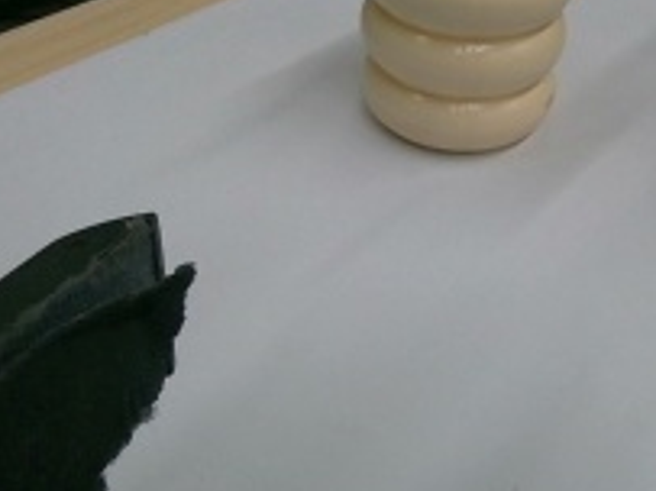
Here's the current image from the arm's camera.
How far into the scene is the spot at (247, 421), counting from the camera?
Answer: Depth: 0.258m.
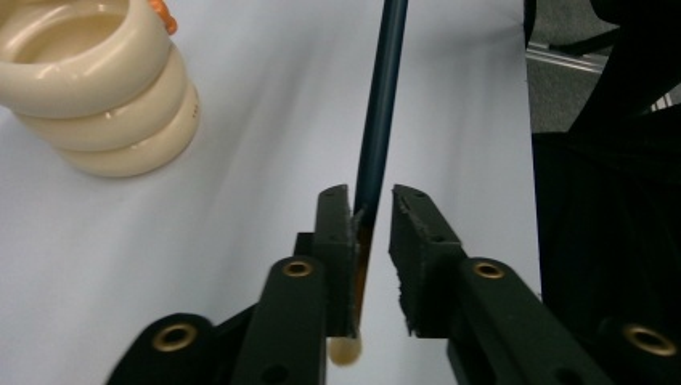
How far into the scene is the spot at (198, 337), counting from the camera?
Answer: Depth: 0.054m.
